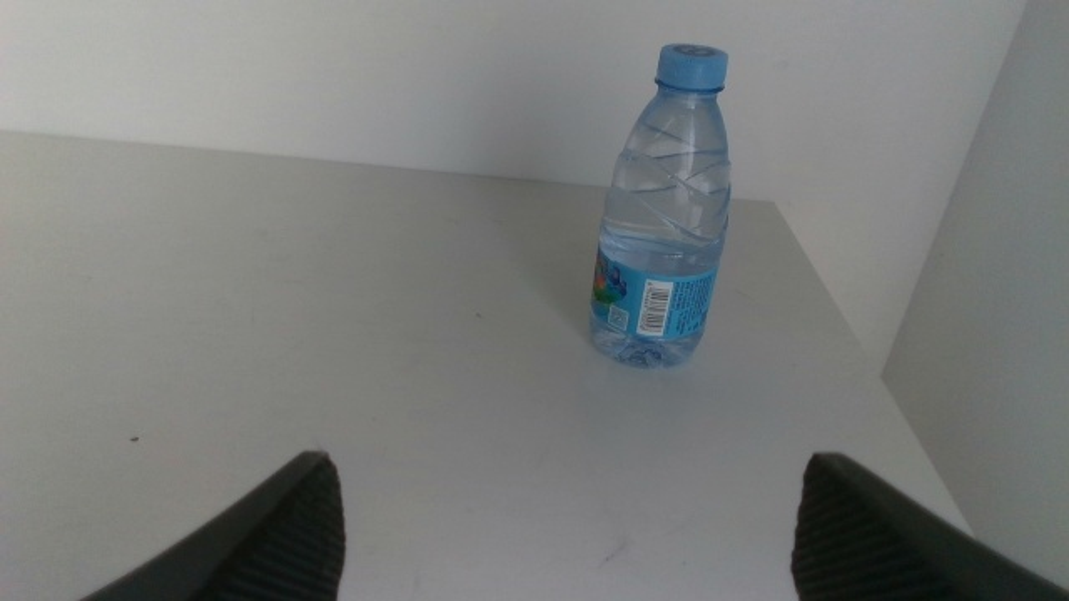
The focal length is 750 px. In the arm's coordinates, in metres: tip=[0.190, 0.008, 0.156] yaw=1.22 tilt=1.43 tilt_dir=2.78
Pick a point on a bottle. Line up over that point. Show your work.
Bottle: at (670, 191)
Going straight down, the gripper lands: below the image
Gap right in the image ≈ 0.064 m
Gap up in the image ≈ 0.263 m
Image right, in the arm's axes = (cos(yaw), sin(yaw)) = (cos(1.22), sin(1.22)) = (0.344, 0.939)
Image up, in the arm's axes = (-sin(yaw), cos(yaw)) = (-0.939, 0.344)
Move = gap right × image right + gap up × image up = 0.064 × (0.344, 0.939) + 0.263 × (-0.939, 0.344) = (-0.225, 0.151) m
Goal = tip + move = (0.190, 0.008) + (-0.225, 0.151) = (-0.035, 0.159) m
Distance to move = √((-0.225)² + 0.151²) = 0.271 m
Lined up before the move (within 0.02 m)? 0.271 ≥ 0.02, so no
